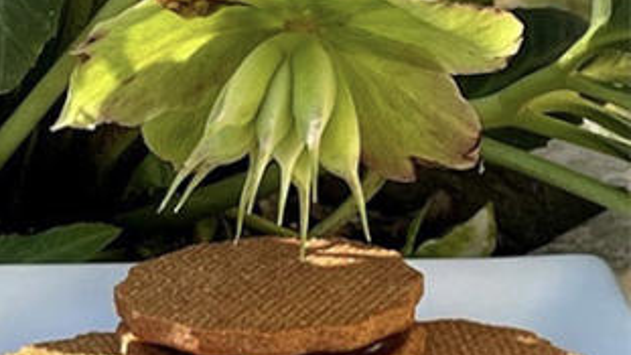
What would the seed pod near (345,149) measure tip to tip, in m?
around 0.031 m
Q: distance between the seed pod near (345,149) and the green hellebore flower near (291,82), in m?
About 0.017 m, straight-line.
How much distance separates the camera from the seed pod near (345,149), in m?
Estimated at 0.610 m.
